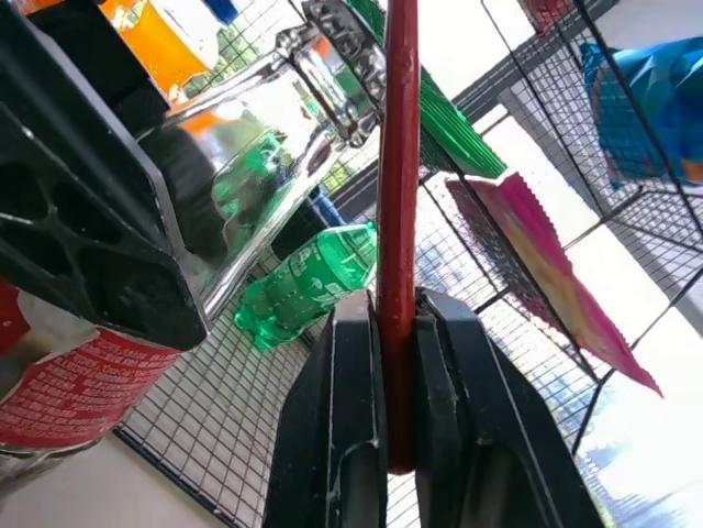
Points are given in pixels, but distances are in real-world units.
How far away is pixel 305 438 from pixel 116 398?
0.278ft

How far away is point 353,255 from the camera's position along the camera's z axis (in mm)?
374

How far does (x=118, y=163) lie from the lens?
6.4 cm

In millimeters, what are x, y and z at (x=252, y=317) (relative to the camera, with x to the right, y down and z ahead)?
(-84, 49, 387)

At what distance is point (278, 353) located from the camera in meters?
0.420

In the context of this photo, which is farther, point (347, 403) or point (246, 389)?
point (246, 389)

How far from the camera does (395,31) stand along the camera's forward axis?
0.272 feet

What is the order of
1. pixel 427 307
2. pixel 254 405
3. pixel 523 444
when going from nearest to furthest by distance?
pixel 523 444
pixel 427 307
pixel 254 405

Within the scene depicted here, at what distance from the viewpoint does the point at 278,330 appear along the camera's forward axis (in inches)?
14.96

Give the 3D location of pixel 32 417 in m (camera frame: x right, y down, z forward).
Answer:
(-0.081, 0.040, 0.111)

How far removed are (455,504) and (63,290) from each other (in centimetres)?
7.2

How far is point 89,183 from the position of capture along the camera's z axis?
6.3 cm

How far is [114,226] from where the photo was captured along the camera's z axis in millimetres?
67

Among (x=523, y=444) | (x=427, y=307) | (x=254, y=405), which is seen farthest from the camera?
(x=254, y=405)

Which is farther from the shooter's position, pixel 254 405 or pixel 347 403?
pixel 254 405

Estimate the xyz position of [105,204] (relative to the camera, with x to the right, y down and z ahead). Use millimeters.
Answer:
(-36, -9, 65)

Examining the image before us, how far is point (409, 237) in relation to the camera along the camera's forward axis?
0.078 metres

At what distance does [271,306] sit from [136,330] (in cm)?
30.5

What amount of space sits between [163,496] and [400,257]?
0.602ft

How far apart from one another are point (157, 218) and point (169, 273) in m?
0.010

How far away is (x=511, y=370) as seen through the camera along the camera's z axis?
0.069 meters

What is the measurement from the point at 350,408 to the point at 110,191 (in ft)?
0.156

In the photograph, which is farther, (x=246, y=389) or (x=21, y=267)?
(x=246, y=389)
